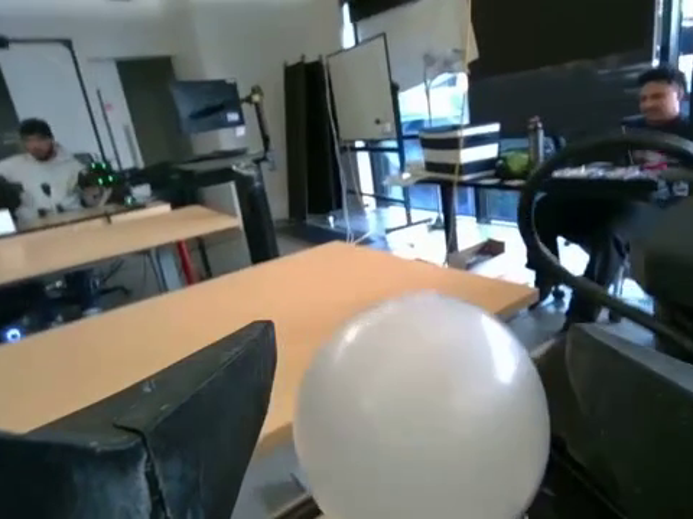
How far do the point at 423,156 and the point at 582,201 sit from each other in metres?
0.88

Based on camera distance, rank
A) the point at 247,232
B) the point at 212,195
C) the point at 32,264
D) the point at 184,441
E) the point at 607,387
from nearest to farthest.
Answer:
the point at 184,441, the point at 607,387, the point at 32,264, the point at 247,232, the point at 212,195

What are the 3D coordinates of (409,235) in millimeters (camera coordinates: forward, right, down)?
(3687, 502, -188)

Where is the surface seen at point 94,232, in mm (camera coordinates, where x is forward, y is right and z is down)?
(2454, -1267, -134)

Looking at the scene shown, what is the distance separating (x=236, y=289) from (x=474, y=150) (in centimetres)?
162.1

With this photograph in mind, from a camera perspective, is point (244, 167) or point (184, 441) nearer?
point (184, 441)

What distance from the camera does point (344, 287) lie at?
3.486 feet

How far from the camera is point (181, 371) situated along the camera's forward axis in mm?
80

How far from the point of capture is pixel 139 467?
60 millimetres

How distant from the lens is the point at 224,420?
82mm

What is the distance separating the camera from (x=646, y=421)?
8.2 centimetres

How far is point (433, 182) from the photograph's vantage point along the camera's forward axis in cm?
253.9

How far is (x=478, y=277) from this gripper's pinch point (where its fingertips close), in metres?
0.95

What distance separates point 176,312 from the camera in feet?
3.47

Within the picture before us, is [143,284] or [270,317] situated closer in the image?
[270,317]

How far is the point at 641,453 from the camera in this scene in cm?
8.4

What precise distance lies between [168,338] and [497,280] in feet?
2.23

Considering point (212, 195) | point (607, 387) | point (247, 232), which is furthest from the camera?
point (212, 195)

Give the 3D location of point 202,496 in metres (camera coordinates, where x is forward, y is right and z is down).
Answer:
(0.076, -0.023, 0.038)

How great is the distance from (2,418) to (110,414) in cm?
85.1

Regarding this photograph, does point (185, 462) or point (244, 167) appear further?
point (244, 167)

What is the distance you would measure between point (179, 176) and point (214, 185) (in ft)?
0.79

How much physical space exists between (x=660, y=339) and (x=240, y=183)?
223.0 cm

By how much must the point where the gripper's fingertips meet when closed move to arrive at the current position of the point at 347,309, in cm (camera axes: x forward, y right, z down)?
(83.4, -1.6, 8.0)

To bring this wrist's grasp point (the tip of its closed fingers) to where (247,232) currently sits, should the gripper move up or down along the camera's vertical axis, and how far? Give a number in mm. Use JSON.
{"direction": "up", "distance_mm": 149}

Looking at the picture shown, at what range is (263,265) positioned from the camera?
1309 millimetres

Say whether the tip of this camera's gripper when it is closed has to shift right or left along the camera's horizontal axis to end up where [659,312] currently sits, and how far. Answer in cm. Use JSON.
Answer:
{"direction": "right", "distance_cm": 10.4}
